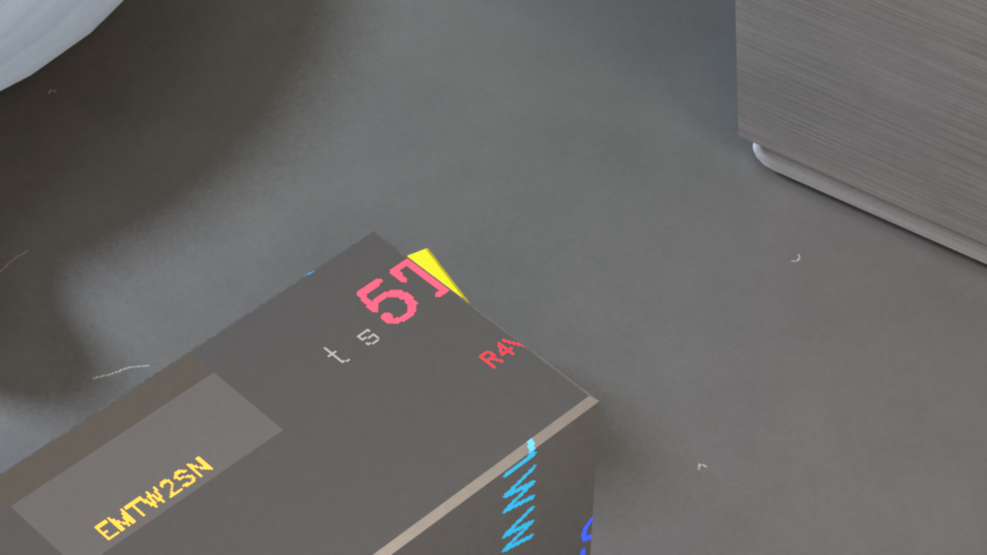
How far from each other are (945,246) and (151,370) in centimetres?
16.9

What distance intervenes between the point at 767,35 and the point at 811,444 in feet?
0.278

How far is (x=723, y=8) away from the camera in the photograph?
1.977ft

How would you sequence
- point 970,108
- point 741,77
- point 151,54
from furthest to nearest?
point 151,54
point 741,77
point 970,108

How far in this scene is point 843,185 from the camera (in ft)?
1.810

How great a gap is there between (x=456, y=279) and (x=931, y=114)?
0.104 m

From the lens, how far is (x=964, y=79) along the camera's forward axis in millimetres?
501

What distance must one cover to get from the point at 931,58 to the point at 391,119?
0.429 ft

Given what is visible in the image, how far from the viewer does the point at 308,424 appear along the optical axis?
27.0cm

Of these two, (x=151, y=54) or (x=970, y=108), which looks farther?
(x=151, y=54)

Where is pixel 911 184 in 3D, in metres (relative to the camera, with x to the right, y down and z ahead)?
(0.087, -0.019, 0.536)

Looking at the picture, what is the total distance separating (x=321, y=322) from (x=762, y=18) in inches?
10.23

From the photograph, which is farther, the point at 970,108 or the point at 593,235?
the point at 593,235

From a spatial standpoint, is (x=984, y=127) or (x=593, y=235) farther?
(x=593, y=235)

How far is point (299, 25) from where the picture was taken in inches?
23.49

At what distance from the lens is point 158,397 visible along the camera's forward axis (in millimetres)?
273

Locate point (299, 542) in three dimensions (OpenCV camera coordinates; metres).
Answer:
(-0.020, 0.027, 0.259)

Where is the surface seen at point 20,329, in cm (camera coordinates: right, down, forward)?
(-9.7, 1.1, 52.8)

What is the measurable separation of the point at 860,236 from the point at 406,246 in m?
0.097

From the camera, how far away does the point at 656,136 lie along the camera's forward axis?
1.874 ft

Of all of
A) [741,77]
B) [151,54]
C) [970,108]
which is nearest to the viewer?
[970,108]

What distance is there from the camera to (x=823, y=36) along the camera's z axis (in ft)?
1.693

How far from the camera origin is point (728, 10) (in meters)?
0.602
